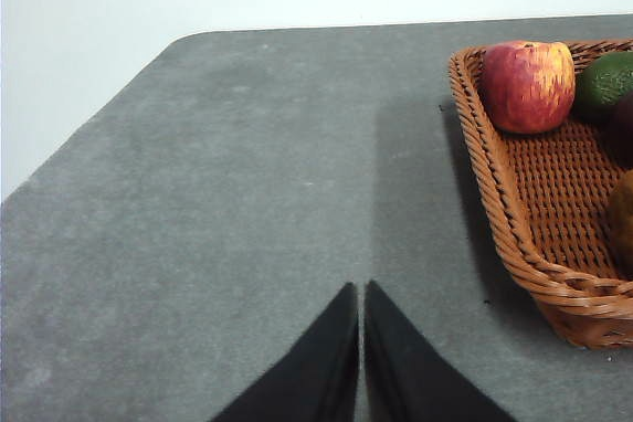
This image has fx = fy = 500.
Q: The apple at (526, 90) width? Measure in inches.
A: 2.6 inches, roughly.
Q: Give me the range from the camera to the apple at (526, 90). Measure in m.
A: It's 0.362 meters away.
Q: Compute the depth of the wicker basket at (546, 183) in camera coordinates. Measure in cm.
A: Estimated at 34.2 centimeters.
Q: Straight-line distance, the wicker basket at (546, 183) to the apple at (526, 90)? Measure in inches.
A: Close to 2.8 inches.
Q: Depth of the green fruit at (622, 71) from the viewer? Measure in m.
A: That's 0.377 meters.
